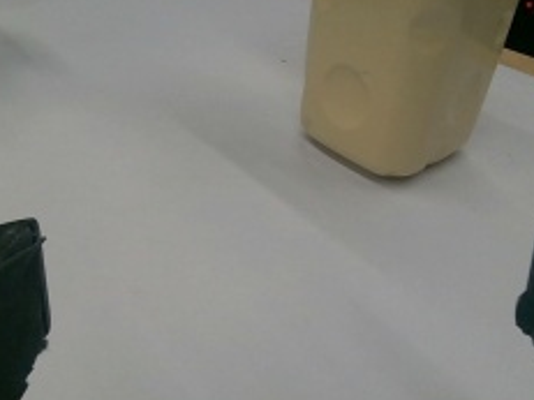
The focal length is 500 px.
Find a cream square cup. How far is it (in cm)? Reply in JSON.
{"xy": [410, 17], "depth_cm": 21.7}
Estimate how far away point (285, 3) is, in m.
0.526
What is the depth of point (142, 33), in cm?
44.3
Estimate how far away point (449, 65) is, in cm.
23.0
